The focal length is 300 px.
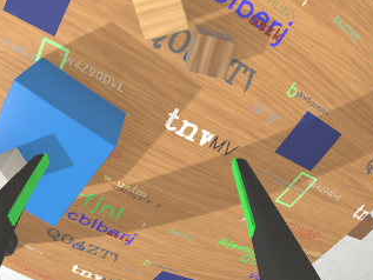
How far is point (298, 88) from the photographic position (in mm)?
292

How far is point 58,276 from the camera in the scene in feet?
1.523

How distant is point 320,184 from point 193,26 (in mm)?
260

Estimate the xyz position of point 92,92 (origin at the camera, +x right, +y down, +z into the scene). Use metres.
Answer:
(-0.093, -0.046, 0.281)

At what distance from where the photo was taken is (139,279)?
1.524 ft

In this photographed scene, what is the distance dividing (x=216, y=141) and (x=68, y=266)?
0.335 meters

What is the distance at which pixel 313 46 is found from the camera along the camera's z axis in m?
0.268

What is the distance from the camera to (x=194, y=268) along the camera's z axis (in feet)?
1.477

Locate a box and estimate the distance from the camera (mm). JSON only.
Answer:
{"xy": [56, 130], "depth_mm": 236}

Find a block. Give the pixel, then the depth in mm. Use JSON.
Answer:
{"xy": [160, 12], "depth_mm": 213}

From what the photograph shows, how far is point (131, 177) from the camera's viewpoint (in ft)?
1.127

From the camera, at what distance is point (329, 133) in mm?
324

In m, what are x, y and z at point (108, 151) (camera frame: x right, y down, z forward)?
(-0.066, 0.010, 0.248)

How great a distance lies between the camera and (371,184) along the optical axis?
0.376 meters
